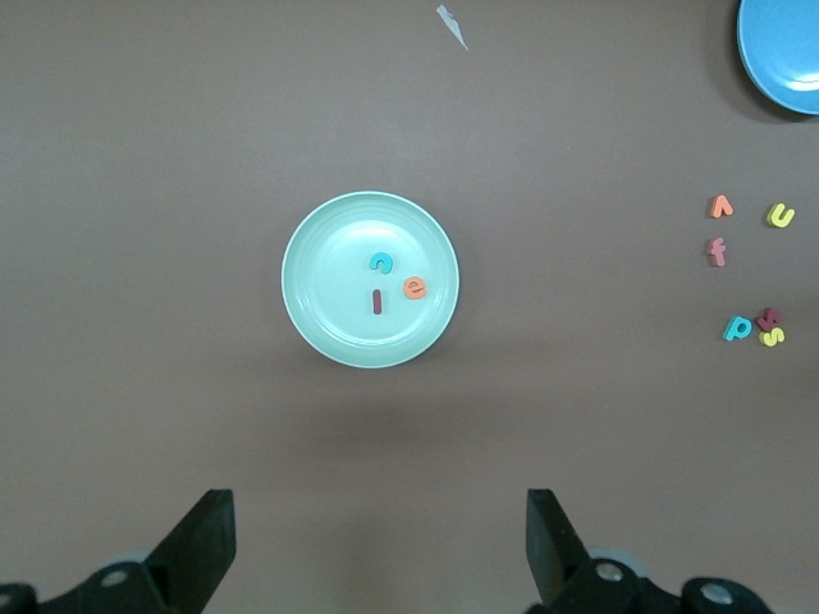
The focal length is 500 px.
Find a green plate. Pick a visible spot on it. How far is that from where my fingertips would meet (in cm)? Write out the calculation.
Where the fingertips would meet: at (382, 500), depth ~ 16.4 cm
Green plate: at (356, 252), depth ~ 56.2 cm
Ahead = object depth - fingertip depth = 56.2 - 16.4 = 39.8 cm
Right of the fingertips ~ -5.4 cm
Down from the fingertips ~ -13.0 cm
Total distance = sqrt(ahead**2 + right**2 + down**2) = sqrt(39.8**2 + (-5.4)**2 + (-13.0)**2) = 42.2 cm
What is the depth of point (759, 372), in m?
0.606
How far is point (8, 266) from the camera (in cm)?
56.3
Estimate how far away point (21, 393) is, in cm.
58.7
